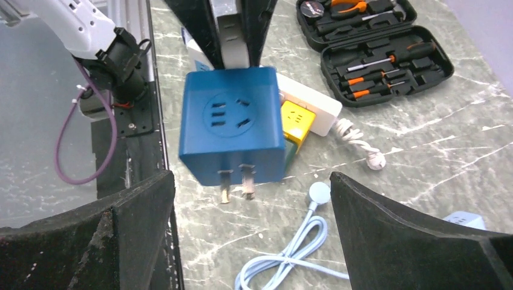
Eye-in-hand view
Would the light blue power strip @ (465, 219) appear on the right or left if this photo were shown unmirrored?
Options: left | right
right
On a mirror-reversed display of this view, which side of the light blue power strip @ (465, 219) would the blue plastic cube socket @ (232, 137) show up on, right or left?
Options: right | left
right
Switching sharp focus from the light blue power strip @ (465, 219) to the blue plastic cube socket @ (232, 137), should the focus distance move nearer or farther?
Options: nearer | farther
nearer
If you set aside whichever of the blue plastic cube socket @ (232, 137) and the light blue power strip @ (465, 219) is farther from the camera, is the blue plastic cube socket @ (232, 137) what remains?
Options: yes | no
yes
